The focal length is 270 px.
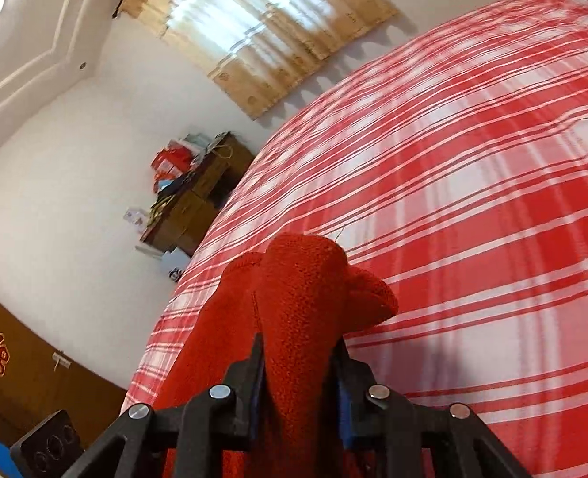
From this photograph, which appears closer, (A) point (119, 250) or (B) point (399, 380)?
(B) point (399, 380)

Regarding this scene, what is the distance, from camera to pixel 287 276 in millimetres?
122

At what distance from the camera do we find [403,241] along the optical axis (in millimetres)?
244

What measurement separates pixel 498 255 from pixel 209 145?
8.205 ft

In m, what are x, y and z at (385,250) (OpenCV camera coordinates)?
(0.090, 0.010, 0.255)

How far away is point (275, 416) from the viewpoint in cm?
8.2

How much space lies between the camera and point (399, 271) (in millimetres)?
225

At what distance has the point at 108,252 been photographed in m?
1.773

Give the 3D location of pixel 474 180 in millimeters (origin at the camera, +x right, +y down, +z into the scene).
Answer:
(171, -61, 213)

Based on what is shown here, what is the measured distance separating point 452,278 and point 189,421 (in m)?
0.195

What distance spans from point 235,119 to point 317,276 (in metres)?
2.471

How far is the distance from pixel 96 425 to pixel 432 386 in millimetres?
2103

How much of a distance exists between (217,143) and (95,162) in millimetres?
1153

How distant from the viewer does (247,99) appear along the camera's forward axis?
79.99 inches

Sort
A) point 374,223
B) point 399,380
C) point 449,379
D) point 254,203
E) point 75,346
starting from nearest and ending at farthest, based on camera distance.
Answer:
point 449,379, point 399,380, point 374,223, point 254,203, point 75,346

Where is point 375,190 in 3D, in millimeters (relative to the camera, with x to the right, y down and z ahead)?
(103, -63, 331)

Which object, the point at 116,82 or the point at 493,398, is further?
the point at 116,82

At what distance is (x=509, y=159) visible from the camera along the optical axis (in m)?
0.188

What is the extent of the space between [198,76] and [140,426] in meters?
2.570

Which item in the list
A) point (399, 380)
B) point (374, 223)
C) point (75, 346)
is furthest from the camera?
point (75, 346)

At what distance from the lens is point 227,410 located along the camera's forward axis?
0.231ft

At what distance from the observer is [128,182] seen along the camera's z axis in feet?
6.691

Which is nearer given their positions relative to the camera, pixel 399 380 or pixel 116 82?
pixel 399 380
